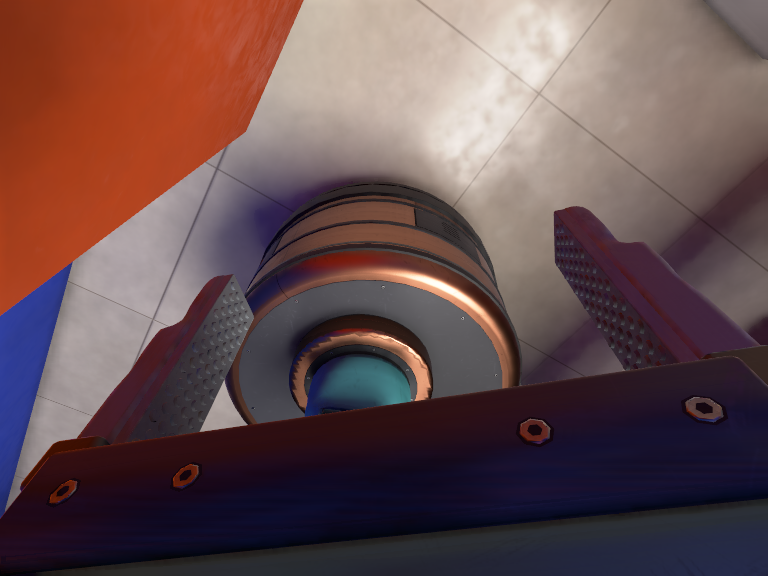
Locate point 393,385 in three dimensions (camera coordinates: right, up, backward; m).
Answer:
(0.015, -0.157, -0.697)

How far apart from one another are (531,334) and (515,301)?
13.7cm

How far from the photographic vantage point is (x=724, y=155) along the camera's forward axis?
3.345 ft

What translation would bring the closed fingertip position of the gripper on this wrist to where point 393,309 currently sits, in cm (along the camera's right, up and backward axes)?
(1.4, -4.4, -58.8)

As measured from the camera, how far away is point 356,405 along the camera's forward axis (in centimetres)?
67.8

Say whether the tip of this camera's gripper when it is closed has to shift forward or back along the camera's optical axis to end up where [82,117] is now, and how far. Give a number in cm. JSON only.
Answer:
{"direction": "forward", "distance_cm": 11.1}

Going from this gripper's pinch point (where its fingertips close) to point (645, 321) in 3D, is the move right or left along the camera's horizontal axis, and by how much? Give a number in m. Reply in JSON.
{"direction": "right", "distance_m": 0.051}

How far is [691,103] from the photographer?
3.155 ft

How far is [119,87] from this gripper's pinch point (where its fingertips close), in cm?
25.6

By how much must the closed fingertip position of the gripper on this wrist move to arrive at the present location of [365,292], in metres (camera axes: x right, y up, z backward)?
(-0.034, -0.015, -0.571)

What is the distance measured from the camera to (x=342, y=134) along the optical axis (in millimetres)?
1015

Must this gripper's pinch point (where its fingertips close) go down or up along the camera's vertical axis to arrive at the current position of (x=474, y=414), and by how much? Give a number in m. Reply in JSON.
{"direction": "down", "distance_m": 0.025}

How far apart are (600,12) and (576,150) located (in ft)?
0.905

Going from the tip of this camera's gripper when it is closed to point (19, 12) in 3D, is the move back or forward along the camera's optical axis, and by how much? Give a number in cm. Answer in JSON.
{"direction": "forward", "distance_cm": 2.8}

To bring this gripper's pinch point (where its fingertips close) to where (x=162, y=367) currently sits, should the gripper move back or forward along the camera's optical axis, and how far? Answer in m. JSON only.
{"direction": "back", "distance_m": 0.039}

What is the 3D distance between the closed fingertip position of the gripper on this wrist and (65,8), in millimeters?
204

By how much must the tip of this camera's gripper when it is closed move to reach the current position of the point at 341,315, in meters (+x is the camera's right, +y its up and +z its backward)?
(-0.076, -0.055, -0.597)

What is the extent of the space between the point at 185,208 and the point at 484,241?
78.9cm

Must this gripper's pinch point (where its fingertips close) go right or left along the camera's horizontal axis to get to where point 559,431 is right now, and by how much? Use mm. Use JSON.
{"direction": "right", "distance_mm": 20}

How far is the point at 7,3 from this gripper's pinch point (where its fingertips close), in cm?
18.8
